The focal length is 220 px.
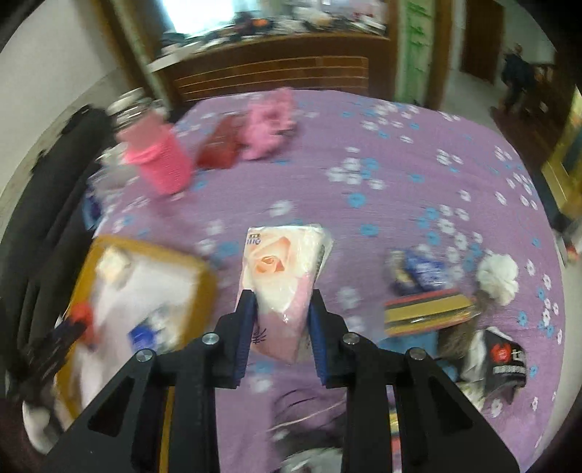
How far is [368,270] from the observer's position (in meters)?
0.22

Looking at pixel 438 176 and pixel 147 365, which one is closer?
pixel 147 365

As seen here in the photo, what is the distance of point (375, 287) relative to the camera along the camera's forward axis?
0.698 ft

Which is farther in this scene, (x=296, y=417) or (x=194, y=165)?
(x=194, y=165)

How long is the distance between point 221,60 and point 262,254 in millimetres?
1051

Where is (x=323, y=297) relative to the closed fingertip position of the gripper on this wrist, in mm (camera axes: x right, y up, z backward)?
(43, -22, -89)

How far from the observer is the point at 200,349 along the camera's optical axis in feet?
0.22

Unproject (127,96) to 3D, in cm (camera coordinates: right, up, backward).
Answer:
(-19.6, 18.4, -19.6)

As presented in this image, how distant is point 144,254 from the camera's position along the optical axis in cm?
25.9

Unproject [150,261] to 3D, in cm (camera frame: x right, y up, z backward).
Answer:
(-17.9, -3.1, -27.3)

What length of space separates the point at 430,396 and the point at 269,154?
1.138 feet

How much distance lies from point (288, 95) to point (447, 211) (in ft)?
1.15

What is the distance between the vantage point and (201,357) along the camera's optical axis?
0.06 meters

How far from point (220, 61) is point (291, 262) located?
1065mm

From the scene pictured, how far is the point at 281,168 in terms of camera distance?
315mm

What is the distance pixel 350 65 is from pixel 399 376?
1.01m

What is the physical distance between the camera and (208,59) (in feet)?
2.46

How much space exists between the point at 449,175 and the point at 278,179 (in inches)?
10.59

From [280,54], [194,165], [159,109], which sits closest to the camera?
[194,165]

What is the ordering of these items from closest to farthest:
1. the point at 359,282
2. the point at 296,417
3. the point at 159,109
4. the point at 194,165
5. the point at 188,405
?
the point at 188,405
the point at 296,417
the point at 359,282
the point at 194,165
the point at 159,109

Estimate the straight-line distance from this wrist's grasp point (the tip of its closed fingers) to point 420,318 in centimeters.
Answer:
11.9

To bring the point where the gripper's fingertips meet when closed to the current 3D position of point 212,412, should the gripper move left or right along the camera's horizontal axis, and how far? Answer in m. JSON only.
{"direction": "left", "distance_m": 0.021}

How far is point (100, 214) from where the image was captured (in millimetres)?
801

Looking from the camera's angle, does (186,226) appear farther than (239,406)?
Yes

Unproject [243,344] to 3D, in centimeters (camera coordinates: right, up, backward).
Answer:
(-1.4, -4.1, -8.0)

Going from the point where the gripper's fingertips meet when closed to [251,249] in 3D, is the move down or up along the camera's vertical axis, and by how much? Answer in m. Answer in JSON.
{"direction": "up", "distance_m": 0.030}

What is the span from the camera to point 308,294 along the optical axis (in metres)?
0.10
